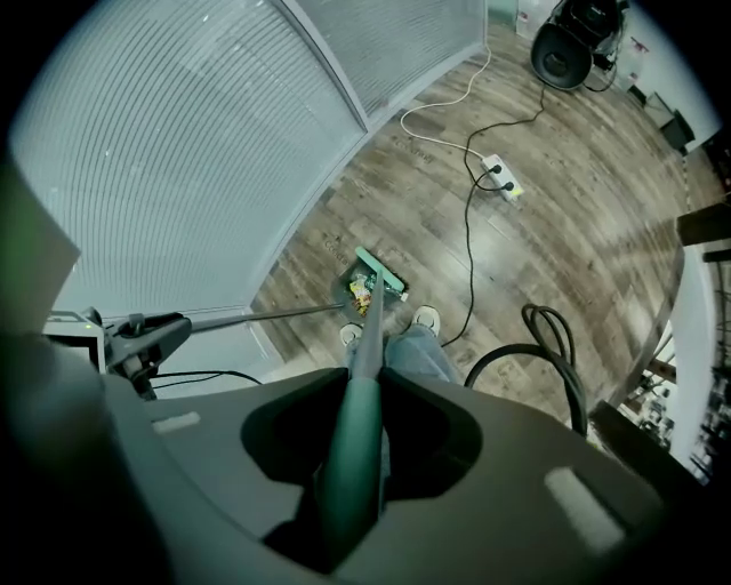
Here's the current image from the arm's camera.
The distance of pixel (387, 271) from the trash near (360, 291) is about 177 millimeters.
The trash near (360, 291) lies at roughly 726 millimeters from the camera.
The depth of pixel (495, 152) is 522 millimeters.
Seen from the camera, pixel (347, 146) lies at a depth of 706 millimeters.
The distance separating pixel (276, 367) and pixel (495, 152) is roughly 1529 millimeters.
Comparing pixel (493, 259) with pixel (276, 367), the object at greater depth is pixel (276, 367).
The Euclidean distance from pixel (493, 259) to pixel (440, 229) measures 237 millimeters.
